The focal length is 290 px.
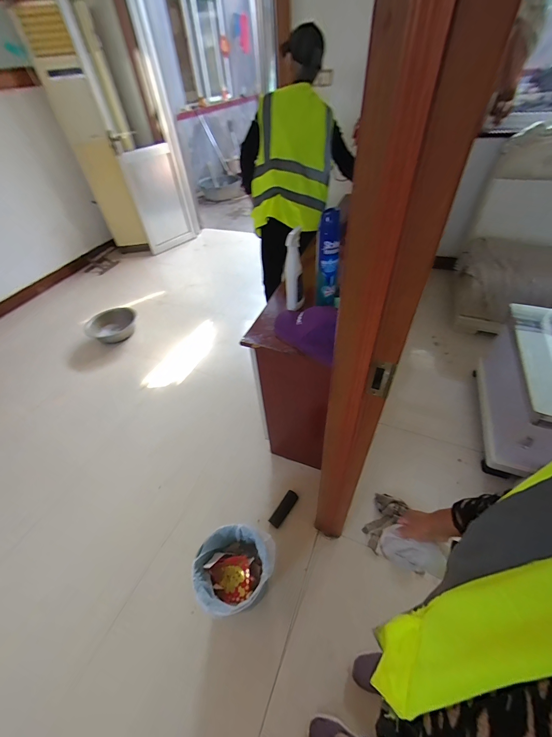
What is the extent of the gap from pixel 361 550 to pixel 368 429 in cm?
85.3

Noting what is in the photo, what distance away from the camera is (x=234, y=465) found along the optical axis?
6.577ft

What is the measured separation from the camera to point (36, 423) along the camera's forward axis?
193.7cm

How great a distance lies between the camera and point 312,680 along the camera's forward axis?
93.9cm

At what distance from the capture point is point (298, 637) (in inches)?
40.11

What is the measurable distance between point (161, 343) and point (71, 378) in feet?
2.12

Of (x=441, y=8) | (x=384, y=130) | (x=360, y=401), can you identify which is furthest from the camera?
(x=360, y=401)

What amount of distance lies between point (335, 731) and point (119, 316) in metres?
2.45

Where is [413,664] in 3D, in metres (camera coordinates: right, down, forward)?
(0.125, 0.268, 0.265)

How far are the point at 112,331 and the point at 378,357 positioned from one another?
223.8cm

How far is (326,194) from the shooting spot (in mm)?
1594

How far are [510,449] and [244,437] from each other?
1457 mm

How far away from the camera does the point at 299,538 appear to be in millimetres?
1231

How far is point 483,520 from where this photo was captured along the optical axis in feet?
0.86

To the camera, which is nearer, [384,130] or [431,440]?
[384,130]

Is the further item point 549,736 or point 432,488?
point 432,488

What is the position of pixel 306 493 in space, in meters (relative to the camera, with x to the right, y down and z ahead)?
(0.142, 0.578, 1.352)

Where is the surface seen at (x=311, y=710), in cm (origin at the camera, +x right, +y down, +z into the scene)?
(11.0, 104.6, 89.5)

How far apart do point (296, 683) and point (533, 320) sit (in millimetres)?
1707

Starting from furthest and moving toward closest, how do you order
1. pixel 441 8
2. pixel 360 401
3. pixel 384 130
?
pixel 360 401 > pixel 384 130 > pixel 441 8

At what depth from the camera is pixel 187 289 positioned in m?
2.50

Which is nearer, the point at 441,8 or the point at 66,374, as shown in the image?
the point at 441,8

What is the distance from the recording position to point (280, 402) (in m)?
1.16
